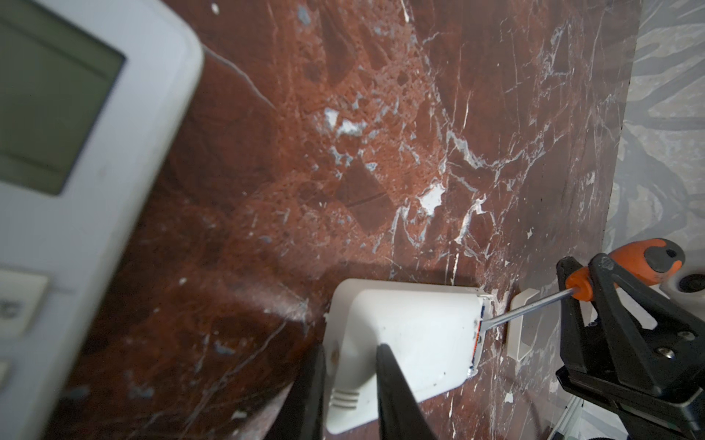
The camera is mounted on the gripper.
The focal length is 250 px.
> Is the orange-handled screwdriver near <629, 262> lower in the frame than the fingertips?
No.
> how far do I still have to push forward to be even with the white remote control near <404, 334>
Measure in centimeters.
~1.2 cm.
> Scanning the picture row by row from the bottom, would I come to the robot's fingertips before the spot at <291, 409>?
No.
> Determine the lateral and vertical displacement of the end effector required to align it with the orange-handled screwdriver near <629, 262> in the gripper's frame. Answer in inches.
Right: 8.5 in and down: 1.0 in.
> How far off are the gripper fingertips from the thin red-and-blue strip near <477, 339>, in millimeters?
~94 mm.
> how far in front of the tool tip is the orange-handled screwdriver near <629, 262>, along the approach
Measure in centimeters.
~9.2 cm.
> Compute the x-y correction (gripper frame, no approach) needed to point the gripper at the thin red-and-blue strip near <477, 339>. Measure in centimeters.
Right: 7.6 cm and down: 3.9 cm.
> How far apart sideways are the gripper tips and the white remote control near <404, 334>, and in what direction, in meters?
Right: 0.024 m.
